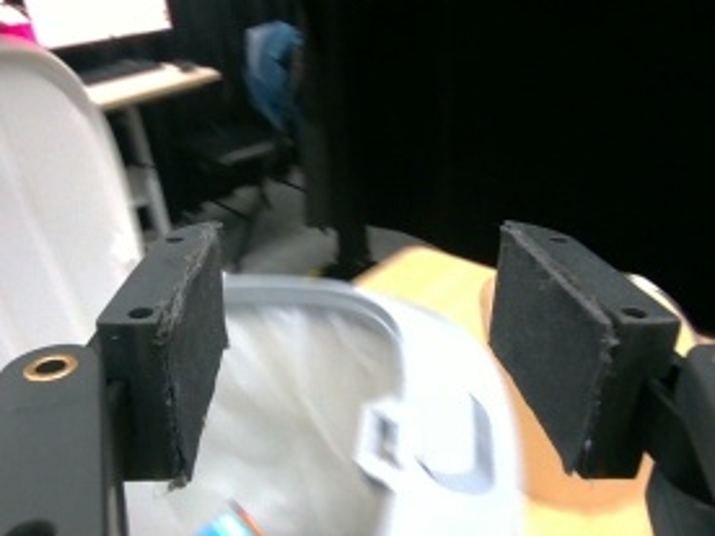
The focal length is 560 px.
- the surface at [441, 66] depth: 145.1 cm
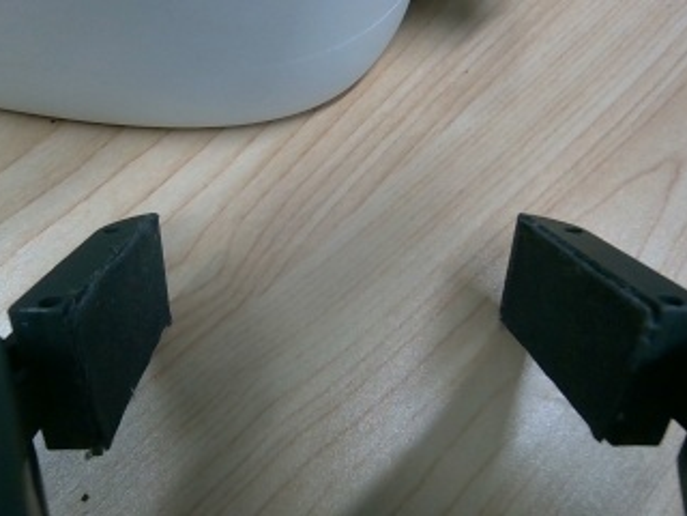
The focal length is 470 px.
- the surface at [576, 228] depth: 8.5 cm
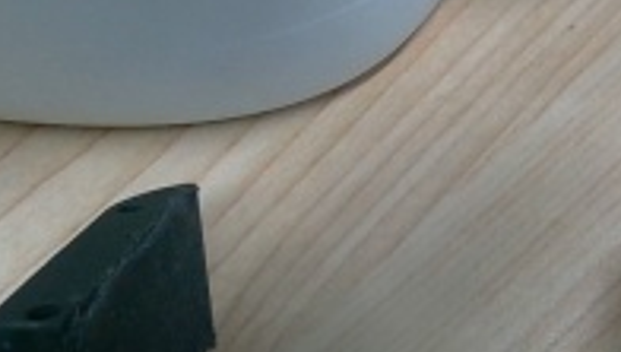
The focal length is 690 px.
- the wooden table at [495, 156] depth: 11.2 cm
